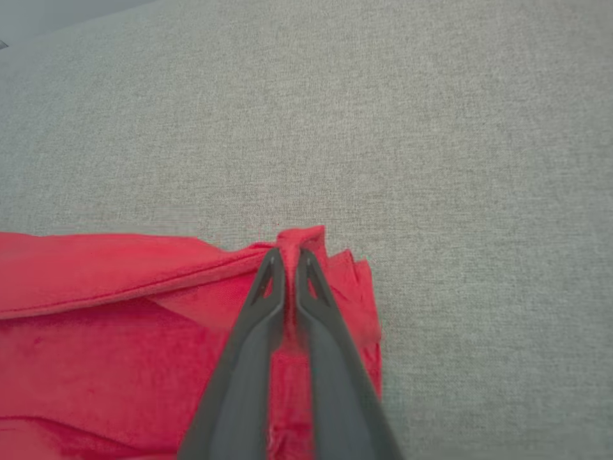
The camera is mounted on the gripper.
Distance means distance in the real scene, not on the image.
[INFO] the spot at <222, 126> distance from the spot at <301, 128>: 5.7 cm
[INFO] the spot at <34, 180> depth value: 23.4 cm
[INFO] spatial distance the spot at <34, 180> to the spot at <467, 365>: 32.6 cm
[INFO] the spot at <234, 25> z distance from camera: 26.2 cm
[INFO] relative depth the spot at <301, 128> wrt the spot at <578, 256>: 4.8 cm
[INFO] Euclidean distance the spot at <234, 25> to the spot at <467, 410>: 31.3 cm
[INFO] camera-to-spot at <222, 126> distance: 21.8 cm
